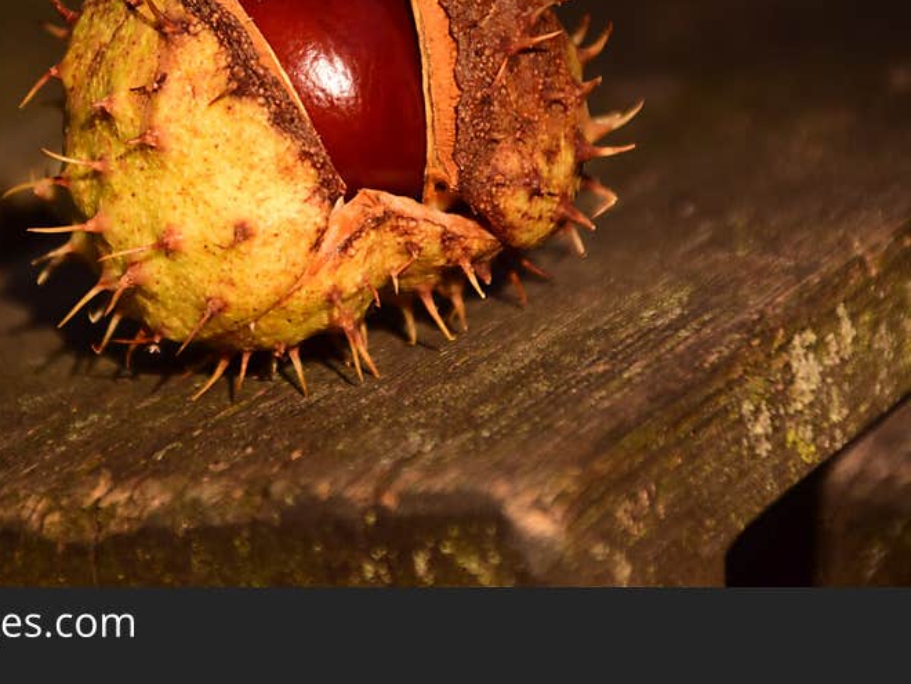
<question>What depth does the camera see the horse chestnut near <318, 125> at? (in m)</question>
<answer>0.215</answer>
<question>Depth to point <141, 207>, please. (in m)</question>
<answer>0.212</answer>
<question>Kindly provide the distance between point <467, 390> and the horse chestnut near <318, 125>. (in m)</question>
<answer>0.028</answer>
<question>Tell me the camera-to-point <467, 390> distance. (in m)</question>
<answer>0.213</answer>
